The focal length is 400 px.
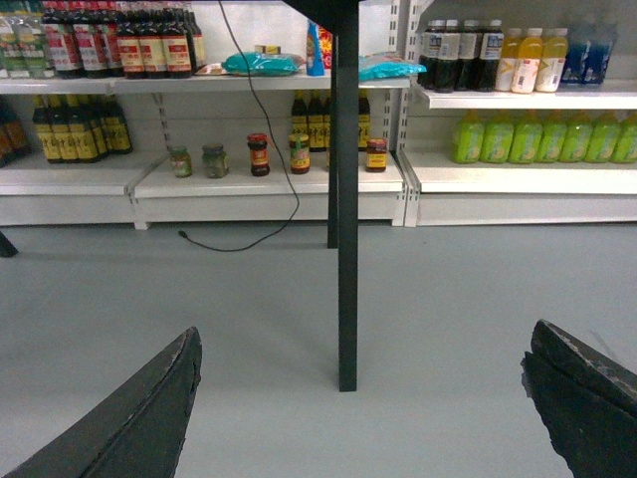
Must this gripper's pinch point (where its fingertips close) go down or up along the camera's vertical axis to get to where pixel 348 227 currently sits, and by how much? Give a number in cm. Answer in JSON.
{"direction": "up", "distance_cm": 5.7}

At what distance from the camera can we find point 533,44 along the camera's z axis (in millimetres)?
1239

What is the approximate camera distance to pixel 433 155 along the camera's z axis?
1587mm

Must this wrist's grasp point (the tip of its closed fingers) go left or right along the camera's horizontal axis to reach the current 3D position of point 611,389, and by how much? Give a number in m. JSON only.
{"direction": "right", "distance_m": 0.046}

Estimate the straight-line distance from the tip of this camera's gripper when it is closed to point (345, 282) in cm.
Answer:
66.8

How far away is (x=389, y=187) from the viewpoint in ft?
4.375

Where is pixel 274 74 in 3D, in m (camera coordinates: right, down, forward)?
(-0.160, -0.539, 1.247)

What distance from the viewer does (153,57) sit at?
47.85 inches

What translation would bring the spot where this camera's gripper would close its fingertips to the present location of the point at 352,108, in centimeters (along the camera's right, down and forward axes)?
(3.5, -24.1, 52.8)

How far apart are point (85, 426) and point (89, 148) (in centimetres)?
170.4

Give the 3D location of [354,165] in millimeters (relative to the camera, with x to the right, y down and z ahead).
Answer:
(51, -138, 689)

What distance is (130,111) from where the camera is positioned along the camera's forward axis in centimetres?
159.0

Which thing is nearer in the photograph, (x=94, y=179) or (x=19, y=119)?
(x=94, y=179)

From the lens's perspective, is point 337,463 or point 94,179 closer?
point 337,463

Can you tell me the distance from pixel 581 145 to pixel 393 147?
2.296 feet

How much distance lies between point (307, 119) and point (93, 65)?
2.426 ft

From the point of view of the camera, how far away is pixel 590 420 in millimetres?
78

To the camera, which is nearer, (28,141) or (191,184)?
(191,184)

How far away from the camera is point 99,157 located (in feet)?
5.089

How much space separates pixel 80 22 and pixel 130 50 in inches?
7.86

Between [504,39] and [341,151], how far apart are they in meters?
0.983

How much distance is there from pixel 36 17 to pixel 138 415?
1.632m

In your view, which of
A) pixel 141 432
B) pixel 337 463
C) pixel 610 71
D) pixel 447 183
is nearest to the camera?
pixel 141 432

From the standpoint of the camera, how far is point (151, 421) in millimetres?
75

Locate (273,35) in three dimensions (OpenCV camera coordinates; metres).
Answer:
(-0.192, -0.778, 1.467)

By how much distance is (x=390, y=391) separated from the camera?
0.820 m

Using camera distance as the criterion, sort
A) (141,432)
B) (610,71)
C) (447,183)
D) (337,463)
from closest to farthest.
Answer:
(141,432), (337,463), (447,183), (610,71)
